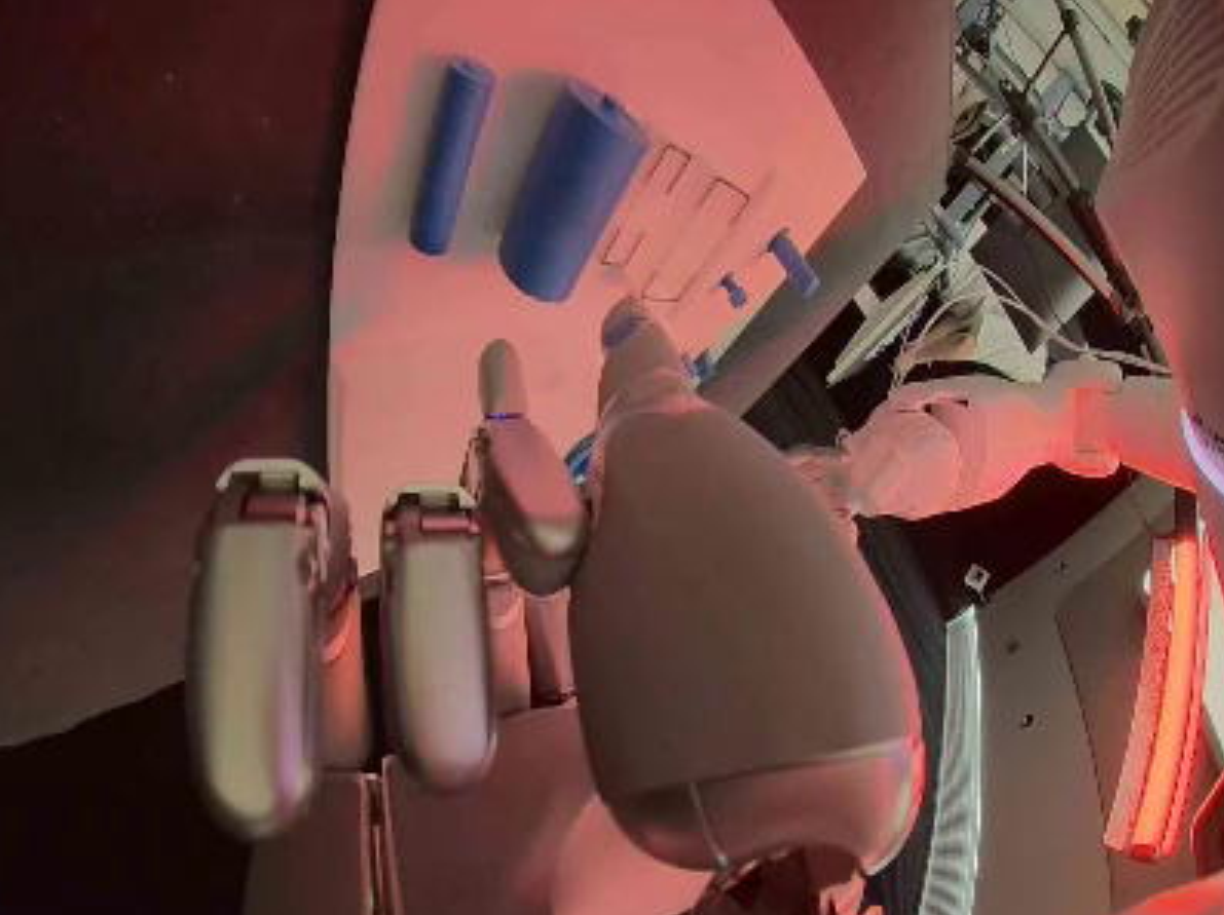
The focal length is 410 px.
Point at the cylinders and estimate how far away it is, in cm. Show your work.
Pixel: (571, 186)
Endpoints: (521, 172), (610, 217)
Apparent size = √((610 - 521)² + (217 - 172)²) = 100 px
Actual size ≈ 3.3 cm
Distance = focal length × actual size / apparent size = 410 × 3.3 / 100 = 13.5 cm
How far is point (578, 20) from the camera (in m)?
0.102
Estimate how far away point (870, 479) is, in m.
0.366
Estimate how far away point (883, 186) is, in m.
0.334
